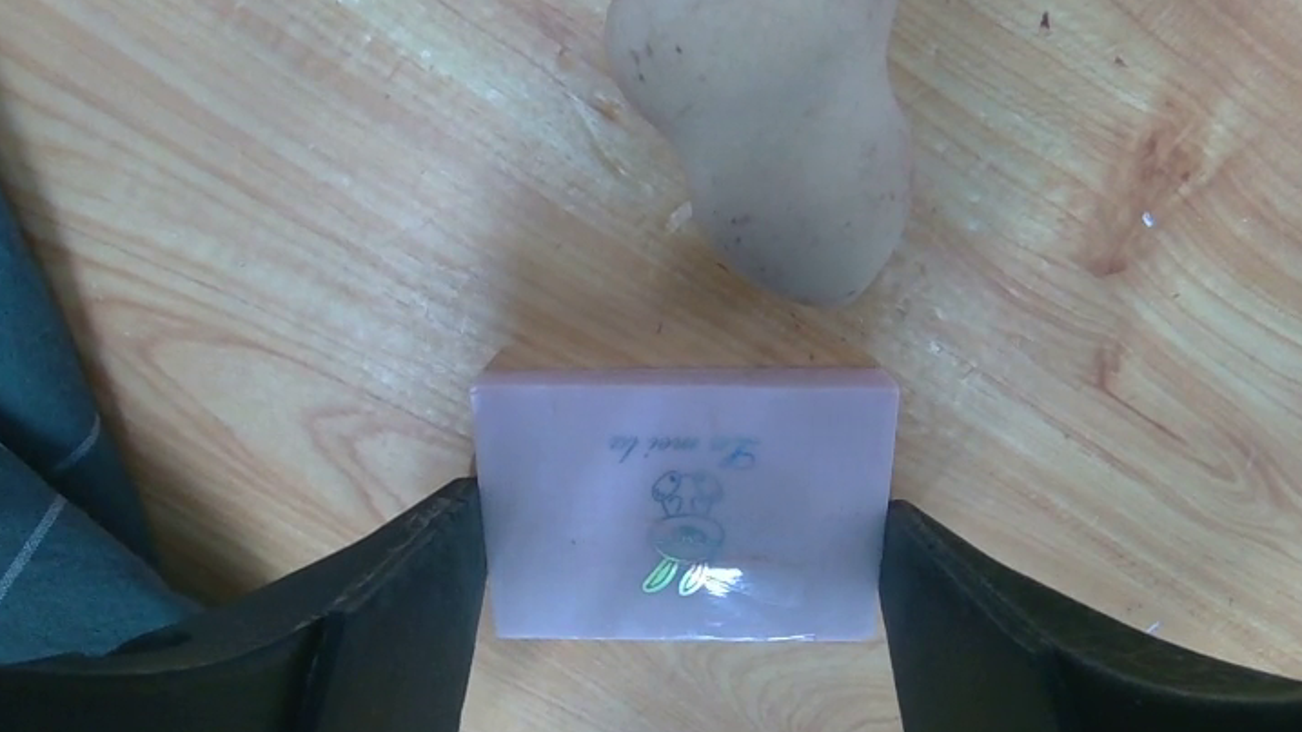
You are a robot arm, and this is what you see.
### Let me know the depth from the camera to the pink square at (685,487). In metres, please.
0.136 metres

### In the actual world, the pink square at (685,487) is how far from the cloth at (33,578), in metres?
0.106 metres

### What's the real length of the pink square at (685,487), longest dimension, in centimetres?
7.1 centimetres

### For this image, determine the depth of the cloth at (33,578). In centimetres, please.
12.4 centimetres

